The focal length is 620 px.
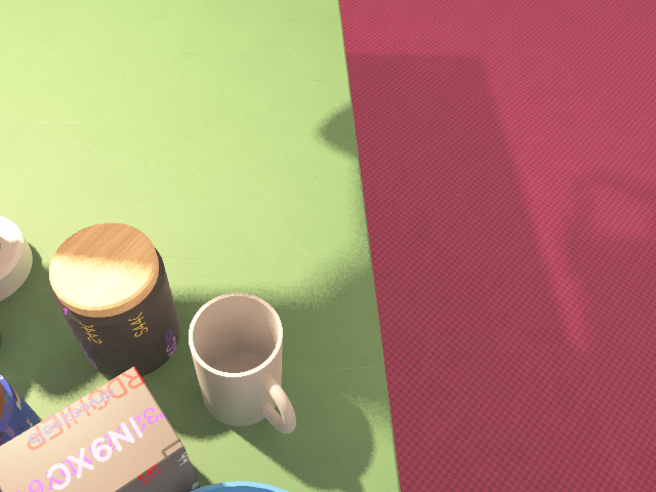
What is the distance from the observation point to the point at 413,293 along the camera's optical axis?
1.654 m

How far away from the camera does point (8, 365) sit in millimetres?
550

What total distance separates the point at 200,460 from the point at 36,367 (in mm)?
174

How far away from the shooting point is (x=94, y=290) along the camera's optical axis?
1.496ft

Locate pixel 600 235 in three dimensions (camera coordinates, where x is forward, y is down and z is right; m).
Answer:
(1.813, -0.031, 0.791)

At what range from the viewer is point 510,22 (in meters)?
2.377

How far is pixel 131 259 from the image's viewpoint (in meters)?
0.474

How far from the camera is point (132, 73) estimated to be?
0.779 meters

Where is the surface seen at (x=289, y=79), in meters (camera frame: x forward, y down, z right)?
(0.793, -0.213, -0.049)

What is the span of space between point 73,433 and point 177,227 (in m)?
0.311

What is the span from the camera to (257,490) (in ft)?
1.384

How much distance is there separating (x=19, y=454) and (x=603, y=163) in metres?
1.972

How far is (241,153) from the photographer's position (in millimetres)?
715

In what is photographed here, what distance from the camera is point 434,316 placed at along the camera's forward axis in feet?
5.313

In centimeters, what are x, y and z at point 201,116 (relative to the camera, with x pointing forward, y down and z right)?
(74.4, -15.6, -15.3)

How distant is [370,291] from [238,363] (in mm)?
150

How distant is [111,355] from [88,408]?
0.432 feet
